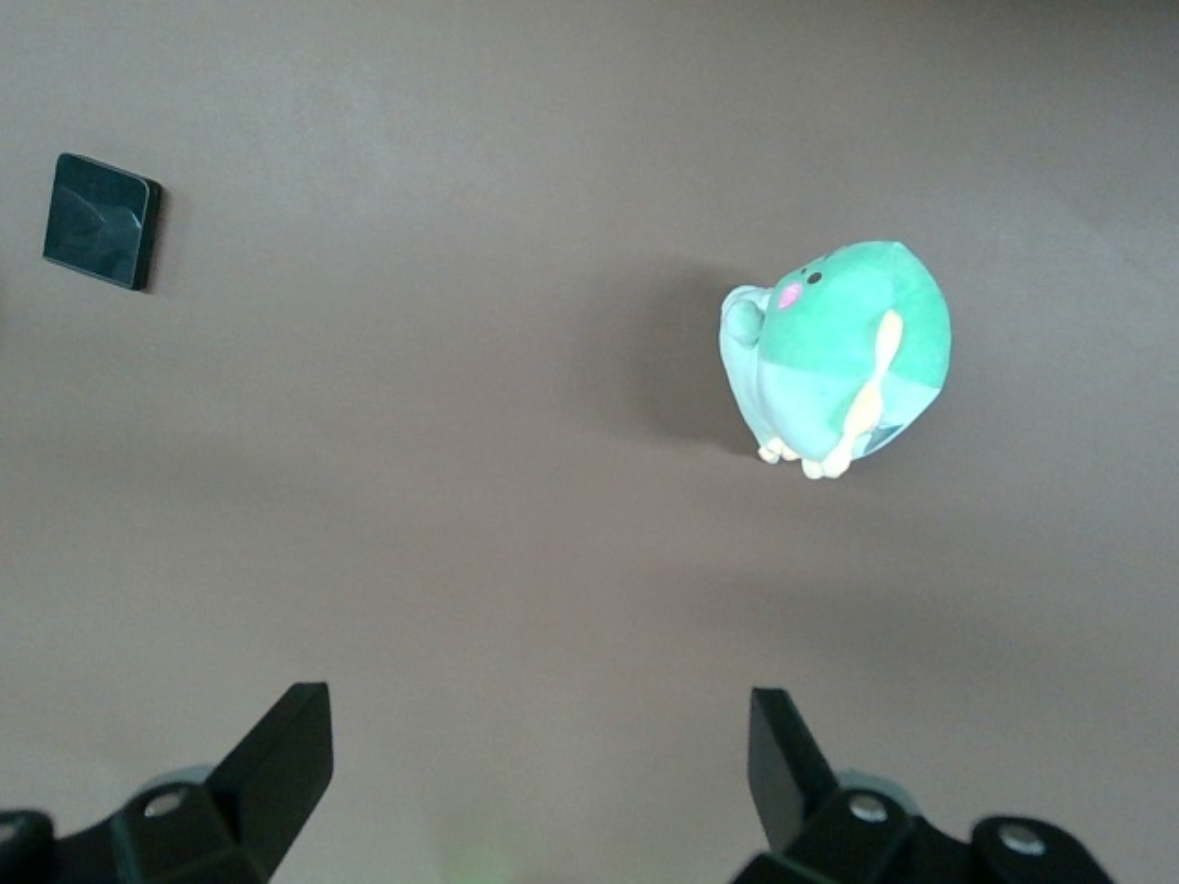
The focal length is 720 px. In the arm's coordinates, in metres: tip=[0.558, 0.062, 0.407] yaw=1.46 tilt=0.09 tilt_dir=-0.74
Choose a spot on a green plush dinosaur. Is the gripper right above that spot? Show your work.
Green plush dinosaur: at (848, 360)
Spot straight below the gripper: (603, 421)
Error right in the picture ≈ 0.136 m
Error up in the picture ≈ 0.060 m
Picture right, in the arm's axes = (cos(yaw), sin(yaw)) = (cos(1.46), sin(1.46)) = (0.111, 0.994)
Picture up, in the arm's axes = (-sin(yaw), cos(yaw)) = (-0.994, 0.111)
Move = error right · picture right + error up · picture up = 0.136 · (0.111, 0.994) + 0.060 · (-0.994, 0.111) = (-0.045, 0.142) m
Goal = tip + move = (0.558, 0.062) + (-0.045, 0.142) = (0.513, 0.204) m
Length of the move = √((-0.045)² + 0.142²) = 0.149 m
Lined up (within 0.02 m)? 0.149 ≥ 0.02, so no
